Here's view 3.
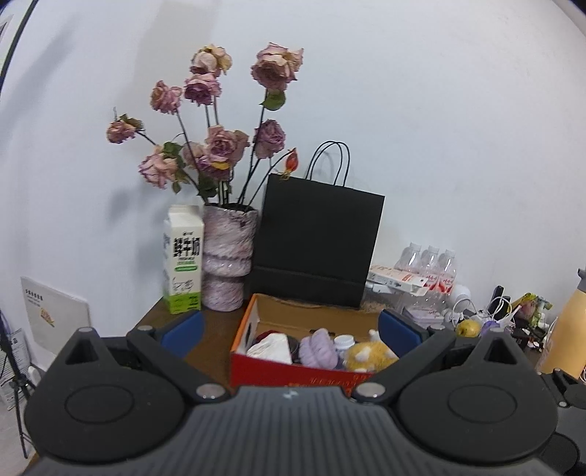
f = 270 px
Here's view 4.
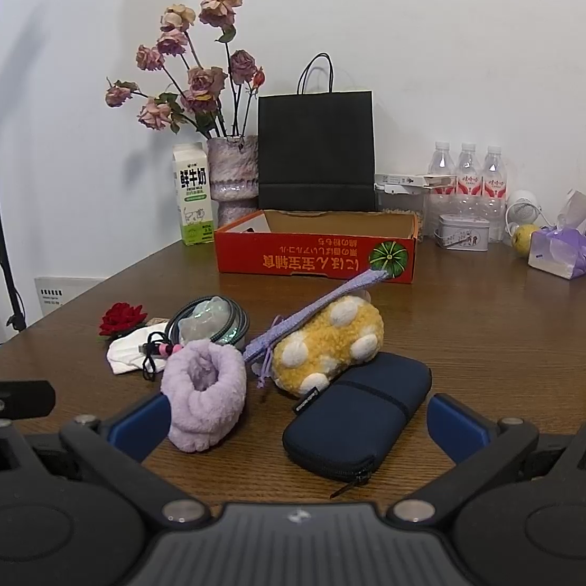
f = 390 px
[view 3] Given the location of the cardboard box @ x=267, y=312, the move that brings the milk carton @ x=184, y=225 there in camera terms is 165 mm to the right, 189 mm down and 63 mm forward.
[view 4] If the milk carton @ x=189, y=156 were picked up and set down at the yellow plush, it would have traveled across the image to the right.
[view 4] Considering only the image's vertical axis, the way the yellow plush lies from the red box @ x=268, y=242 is down.
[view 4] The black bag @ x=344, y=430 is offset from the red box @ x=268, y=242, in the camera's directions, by 81 mm to the right, 182 mm down and 366 mm back.
